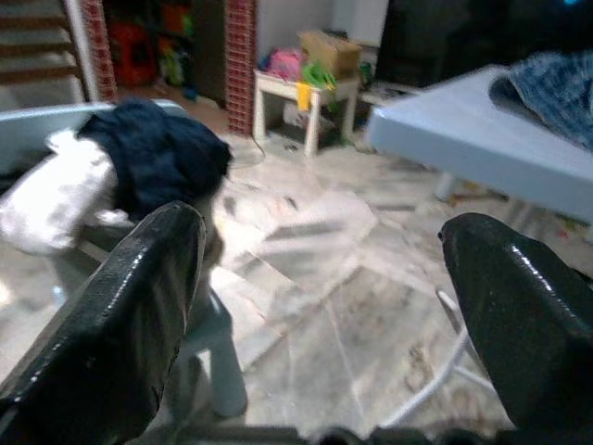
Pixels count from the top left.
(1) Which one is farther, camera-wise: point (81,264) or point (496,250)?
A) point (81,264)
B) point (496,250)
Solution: A
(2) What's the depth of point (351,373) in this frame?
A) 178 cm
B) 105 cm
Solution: B
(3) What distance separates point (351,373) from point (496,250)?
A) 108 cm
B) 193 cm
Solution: A
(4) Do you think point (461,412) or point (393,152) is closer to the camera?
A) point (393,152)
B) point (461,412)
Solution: A
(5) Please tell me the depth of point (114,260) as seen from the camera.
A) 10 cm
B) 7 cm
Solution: B
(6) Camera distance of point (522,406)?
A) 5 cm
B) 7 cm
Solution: B
